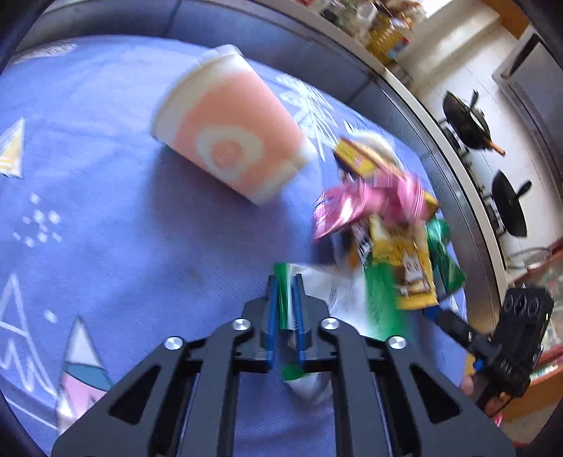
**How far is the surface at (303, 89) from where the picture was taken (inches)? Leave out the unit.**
10.6

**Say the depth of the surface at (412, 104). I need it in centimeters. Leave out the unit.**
56.0

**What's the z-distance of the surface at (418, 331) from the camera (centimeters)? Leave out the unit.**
19.6

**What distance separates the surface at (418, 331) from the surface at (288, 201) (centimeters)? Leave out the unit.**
21.0

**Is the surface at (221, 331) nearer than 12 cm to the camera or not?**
Yes.

